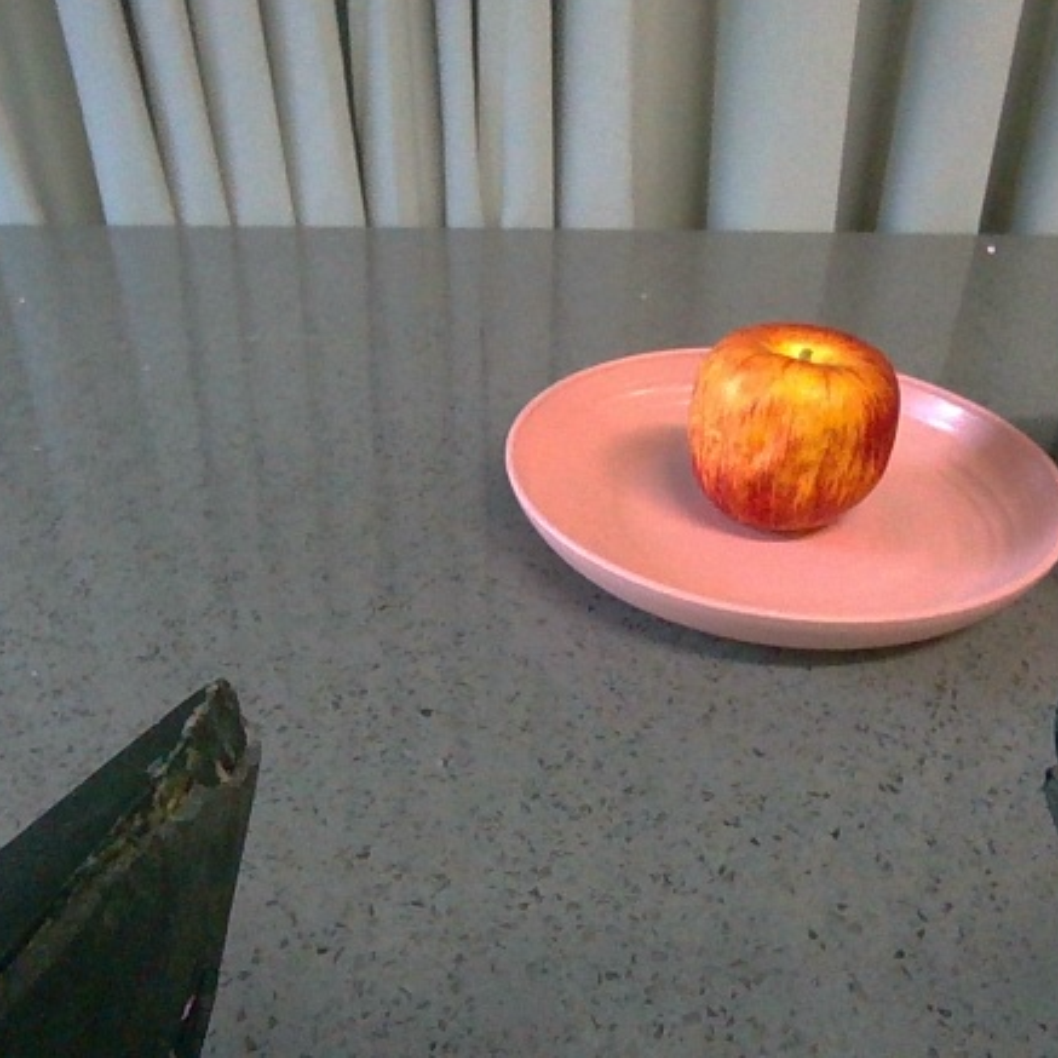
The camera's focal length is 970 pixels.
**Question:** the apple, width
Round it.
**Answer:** 7 centimeters

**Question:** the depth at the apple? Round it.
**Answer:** 30 centimeters

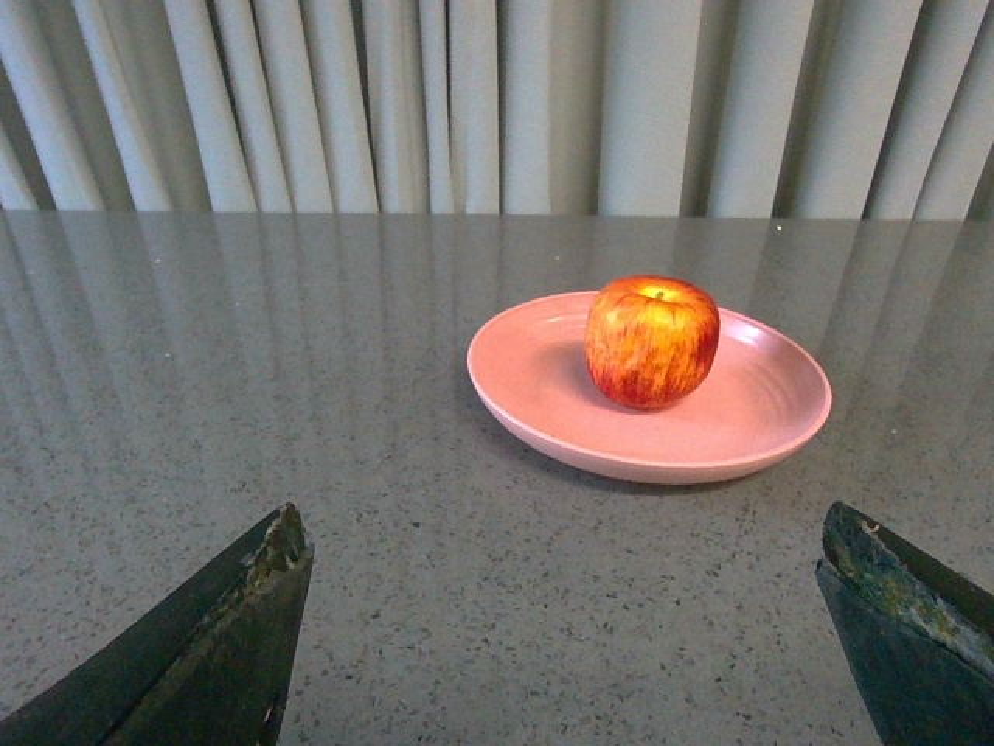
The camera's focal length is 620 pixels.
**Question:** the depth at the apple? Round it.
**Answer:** 30 centimeters

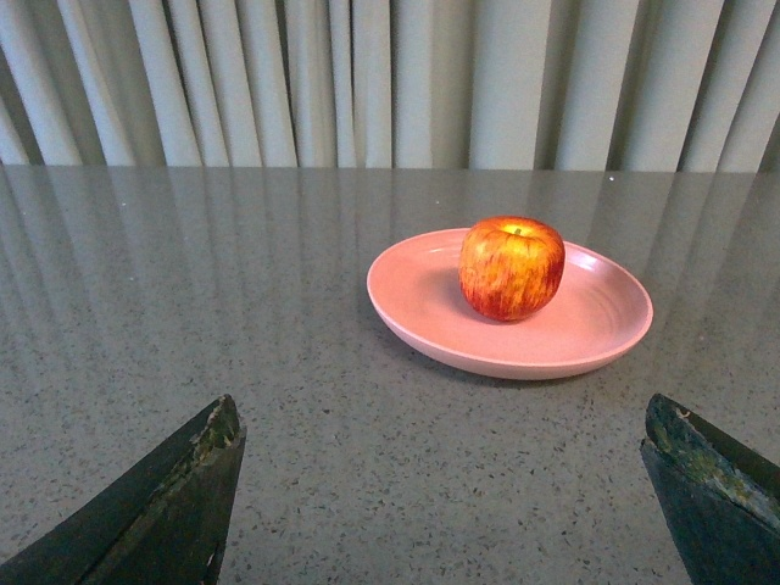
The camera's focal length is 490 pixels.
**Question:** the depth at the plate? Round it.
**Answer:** 32 centimeters

